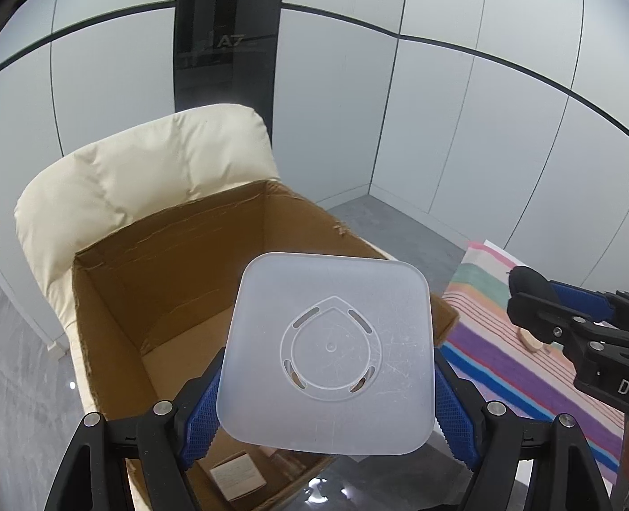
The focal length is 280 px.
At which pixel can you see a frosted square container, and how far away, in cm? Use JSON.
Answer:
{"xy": [328, 358], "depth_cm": 9.3}

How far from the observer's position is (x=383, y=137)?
4.795ft

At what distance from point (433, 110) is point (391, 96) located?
0.266 m

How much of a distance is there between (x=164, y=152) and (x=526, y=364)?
747 mm

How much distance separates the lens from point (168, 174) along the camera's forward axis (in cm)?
42.9

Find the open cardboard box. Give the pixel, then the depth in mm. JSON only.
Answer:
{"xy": [188, 300], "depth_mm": 389}

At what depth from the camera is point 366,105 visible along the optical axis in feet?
4.095

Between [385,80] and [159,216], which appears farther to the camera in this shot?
[385,80]

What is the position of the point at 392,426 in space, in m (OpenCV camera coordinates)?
(0.027, 0.059, 0.079)

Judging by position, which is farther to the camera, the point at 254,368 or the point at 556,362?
the point at 556,362

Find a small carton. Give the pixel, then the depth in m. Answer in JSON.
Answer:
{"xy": [237, 474], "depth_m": 0.215}

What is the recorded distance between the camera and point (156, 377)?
0.332 m

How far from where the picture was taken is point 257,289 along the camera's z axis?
0.358 feet

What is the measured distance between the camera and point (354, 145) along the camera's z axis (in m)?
1.377

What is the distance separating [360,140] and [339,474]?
4.862 ft

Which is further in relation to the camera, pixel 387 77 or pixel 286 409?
pixel 387 77

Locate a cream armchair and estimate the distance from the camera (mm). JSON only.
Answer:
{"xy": [152, 157], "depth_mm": 398}

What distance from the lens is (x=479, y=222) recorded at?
123.0 centimetres

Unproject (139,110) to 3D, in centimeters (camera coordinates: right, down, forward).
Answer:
(-51.4, -43.6, 59.8)

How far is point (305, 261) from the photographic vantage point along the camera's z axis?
4.55 inches

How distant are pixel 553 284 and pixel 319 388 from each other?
0.173 meters
